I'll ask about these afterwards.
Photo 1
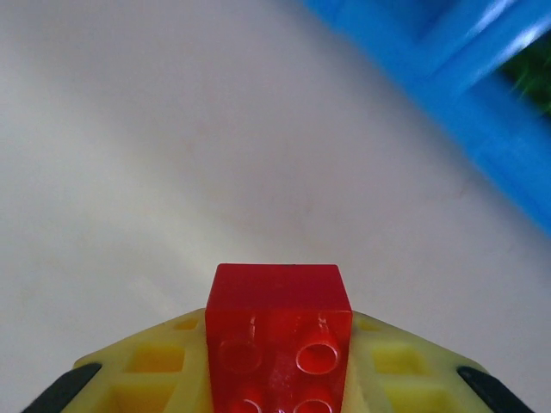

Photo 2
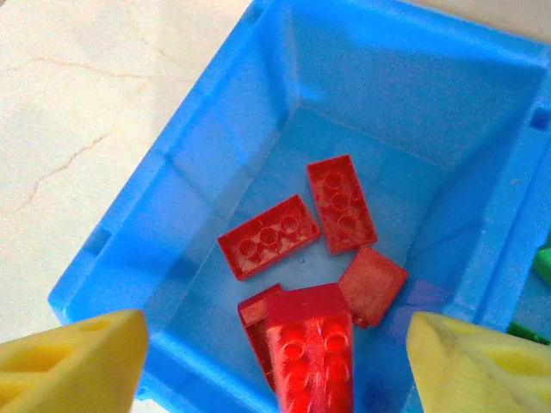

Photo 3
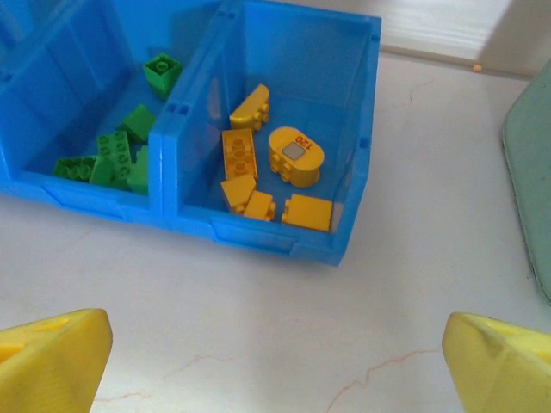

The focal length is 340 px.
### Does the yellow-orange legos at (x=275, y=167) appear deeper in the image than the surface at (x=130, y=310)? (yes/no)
yes

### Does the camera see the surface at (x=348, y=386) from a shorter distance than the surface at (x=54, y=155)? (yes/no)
yes

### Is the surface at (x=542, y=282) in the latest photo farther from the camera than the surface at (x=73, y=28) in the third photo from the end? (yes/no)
yes

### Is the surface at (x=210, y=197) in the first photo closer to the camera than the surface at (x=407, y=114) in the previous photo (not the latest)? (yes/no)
yes

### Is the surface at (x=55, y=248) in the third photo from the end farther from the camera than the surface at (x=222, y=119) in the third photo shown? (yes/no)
no

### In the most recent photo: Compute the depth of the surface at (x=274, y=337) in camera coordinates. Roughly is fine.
11in

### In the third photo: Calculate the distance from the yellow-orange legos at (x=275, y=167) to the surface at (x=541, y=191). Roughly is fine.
10in

